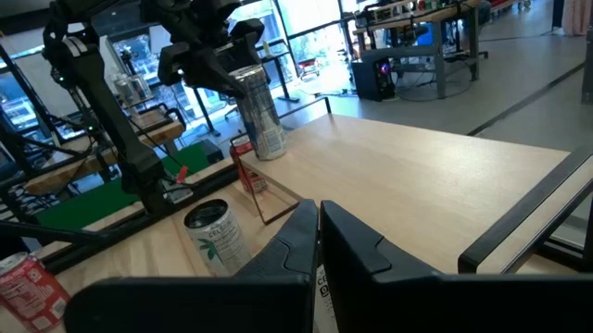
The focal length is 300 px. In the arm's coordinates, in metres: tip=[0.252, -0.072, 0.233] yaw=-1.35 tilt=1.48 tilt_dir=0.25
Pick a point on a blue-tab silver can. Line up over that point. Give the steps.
Blue-tab silver can: at (259, 117)
Spot straight below the gripper: below the picture
Offset right in the picture: about -0.075 m
Offset up in the picture: about 0.319 m
Picture right, in the arm's axes = (cos(yaw), sin(yaw)) = (cos(-1.35), sin(-1.35)) = (0.219, -0.976)
Picture up, in the arm's axes = (-sin(yaw), cos(yaw)) = (0.976, 0.219)
Move = offset right * picture right + offset up * picture up = -0.075 * (0.219, -0.976) + 0.319 * (0.976, 0.219) = (0.295, 0.143) m
New position = tip + move = (0.252, -0.072) + (0.295, 0.143) = (0.547, 0.071) m
Length of the move = sqrt(0.295^2 + 0.143^2) = 0.328 m
Lined up to begin with (within 0.02 m)? 0.328 >= 0.02, so no
